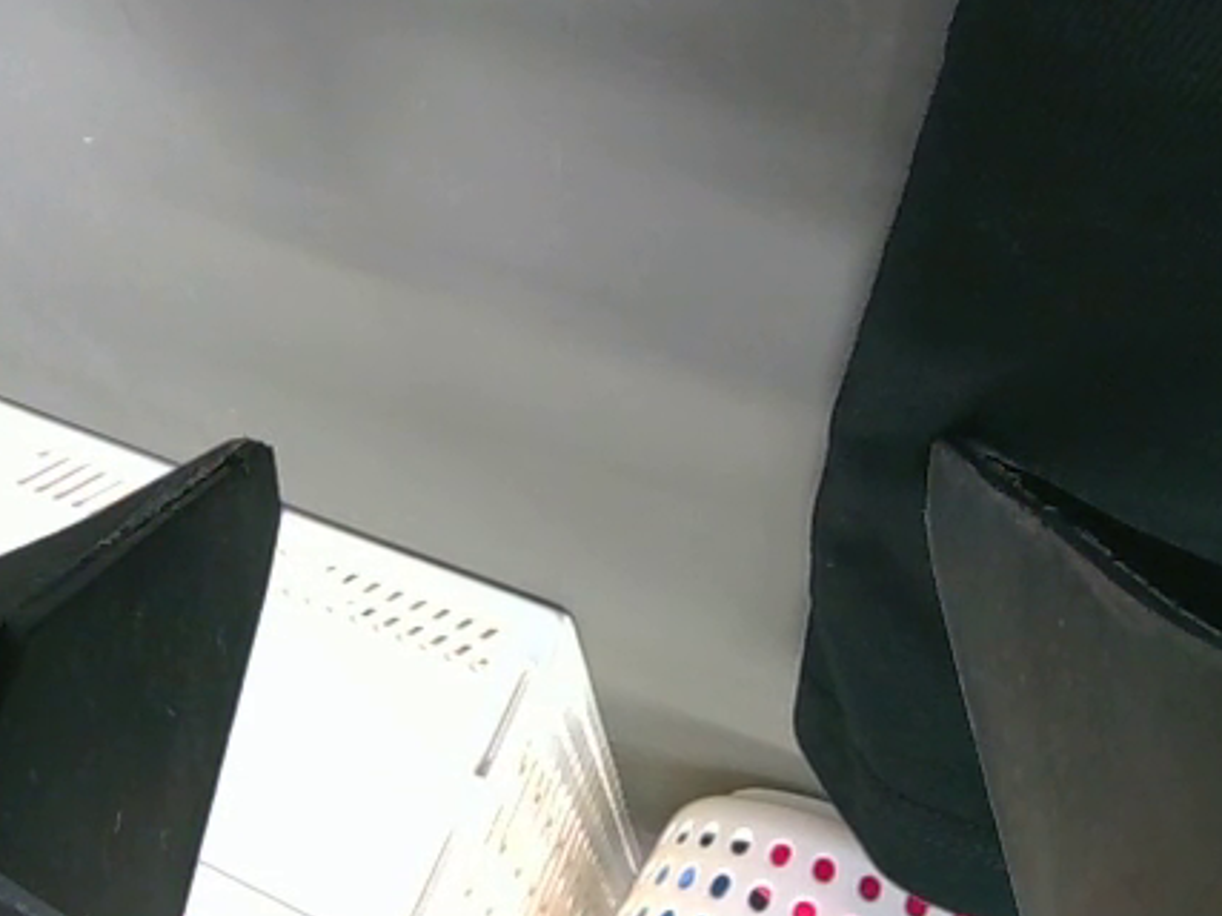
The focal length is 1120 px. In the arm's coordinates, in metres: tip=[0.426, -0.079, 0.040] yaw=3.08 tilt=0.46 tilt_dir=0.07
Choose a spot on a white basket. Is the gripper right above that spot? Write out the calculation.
White basket: at (756, 905)
Where the gripper would land: (663, 346)
Gap right in the image ≈ 0.045 m
Gap up in the image ≈ -0.169 m
Image right, in the arm's axes = (cos(yaw), sin(yaw)) = (cos(3.08), sin(3.08)) = (-0.998, 0.062)
Image up, in the arm's axes = (-sin(yaw), cos(yaw)) = (-0.062, -0.998)
Move = gap right × image right + gap up × image up = 0.045 × (-0.998, 0.062) + (-0.169) × (-0.062, -0.998) = (-0.034, 0.171) m
Target = tip + move = (0.426, -0.079) + (-0.034, 0.171) = (0.392, 0.092) m
Length of the move = √((-0.034)² + 0.171²) = 0.174 m
Lined up (within 0.02 m)? 0.174 ≥ 0.02, so no
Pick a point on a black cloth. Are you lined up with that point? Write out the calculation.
Black cloth: at (1189, 259)
Where the gripper would land: (663, 346)
Gap right in the image ≈ 0.054 m
Gap up in the image ≈ 0.047 m
Image right, in the arm's axes = (cos(yaw), sin(yaw)) = (cos(3.08), sin(3.08)) = (-0.998, 0.062)
Image up, in the arm's axes = (-sin(yaw), cos(yaw)) = (-0.062, -0.998)
Move = gap right × image right + gap up × image up = 0.054 × (-0.998, 0.062) + 0.047 × (-0.062, -0.998) = (-0.057, -0.044) m
Target = tip + move = (0.426, -0.079) + (-0.057, -0.044) = (0.369, -0.123) m
Length of the move = √((-0.057)² + (-0.044)²) = 0.072 m
Lined up (within 0.02 m)? 0.072 ≥ 0.02, so no
